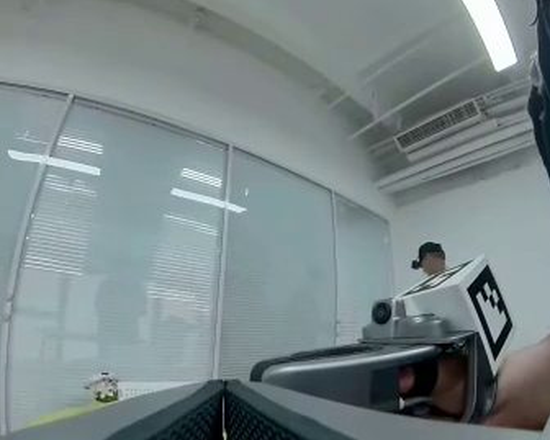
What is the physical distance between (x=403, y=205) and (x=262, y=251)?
7.353 feet

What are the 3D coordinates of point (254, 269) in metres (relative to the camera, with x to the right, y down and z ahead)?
(-0.128, 0.317, 1.578)

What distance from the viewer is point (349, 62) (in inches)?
87.08

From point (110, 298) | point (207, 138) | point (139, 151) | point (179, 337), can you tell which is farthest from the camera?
point (207, 138)

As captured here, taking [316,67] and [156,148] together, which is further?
[316,67]

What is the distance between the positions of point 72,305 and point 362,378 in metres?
1.29

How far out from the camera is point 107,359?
2.928 feet

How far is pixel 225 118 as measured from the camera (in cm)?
181.2

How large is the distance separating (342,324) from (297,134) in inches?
67.54

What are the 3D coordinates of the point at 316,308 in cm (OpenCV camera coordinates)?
(33.6, 66.8, 183.6)

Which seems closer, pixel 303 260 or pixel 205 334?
pixel 205 334

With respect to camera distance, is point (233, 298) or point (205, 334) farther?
point (233, 298)

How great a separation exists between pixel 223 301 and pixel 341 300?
1124 millimetres

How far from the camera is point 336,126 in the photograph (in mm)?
2805

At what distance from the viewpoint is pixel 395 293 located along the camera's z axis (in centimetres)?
268.9

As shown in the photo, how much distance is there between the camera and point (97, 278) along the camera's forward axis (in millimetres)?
986

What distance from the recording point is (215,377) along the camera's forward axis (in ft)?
3.90

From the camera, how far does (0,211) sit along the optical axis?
0.75 meters

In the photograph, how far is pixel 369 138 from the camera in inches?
121.42

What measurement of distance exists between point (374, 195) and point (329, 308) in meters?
1.54

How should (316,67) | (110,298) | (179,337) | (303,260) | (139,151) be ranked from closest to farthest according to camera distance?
(110,298) → (179,337) → (139,151) → (303,260) → (316,67)

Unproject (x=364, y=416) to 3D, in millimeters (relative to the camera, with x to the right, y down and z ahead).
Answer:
(30, 57, 60)

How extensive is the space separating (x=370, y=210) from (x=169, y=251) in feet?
7.25
